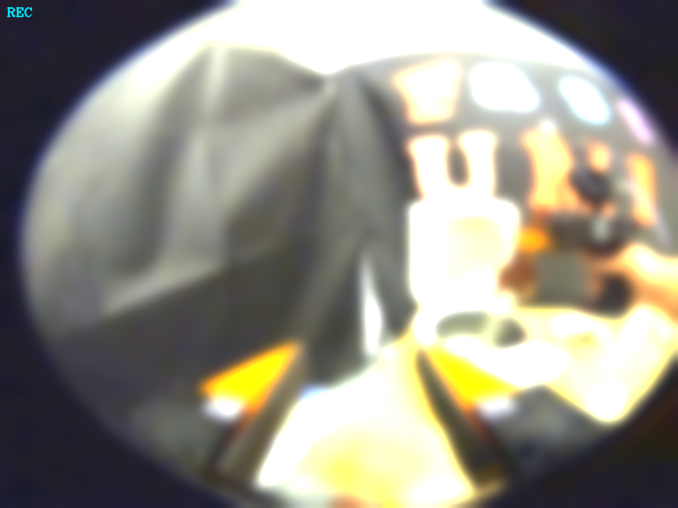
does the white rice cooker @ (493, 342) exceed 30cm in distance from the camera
yes
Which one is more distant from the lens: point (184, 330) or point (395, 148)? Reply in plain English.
That's point (395, 148).
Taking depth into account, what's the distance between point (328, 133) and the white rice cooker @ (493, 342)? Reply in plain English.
It comes to 103.7cm.
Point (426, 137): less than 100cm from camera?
yes
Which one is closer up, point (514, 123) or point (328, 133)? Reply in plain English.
Should be point (514, 123).
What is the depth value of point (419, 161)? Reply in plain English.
I'd estimate 80.2cm.
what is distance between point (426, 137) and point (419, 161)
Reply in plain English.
The distance is about 12.3cm.
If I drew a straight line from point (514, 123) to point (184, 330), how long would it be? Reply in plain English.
123.9cm
